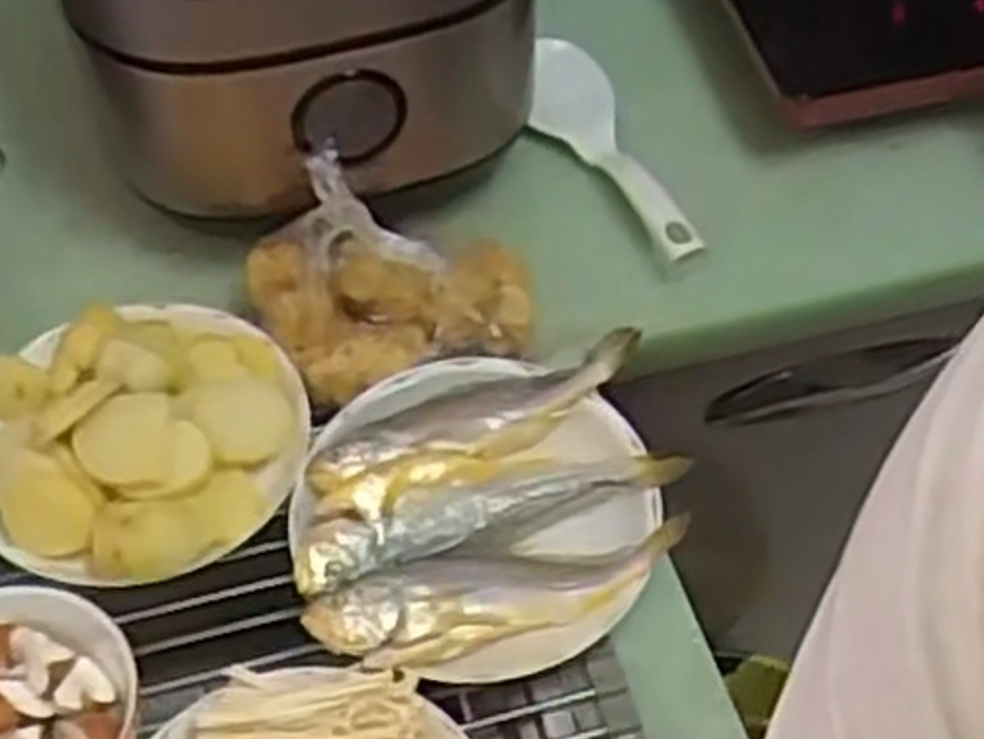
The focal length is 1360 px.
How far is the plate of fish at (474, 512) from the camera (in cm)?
68.4
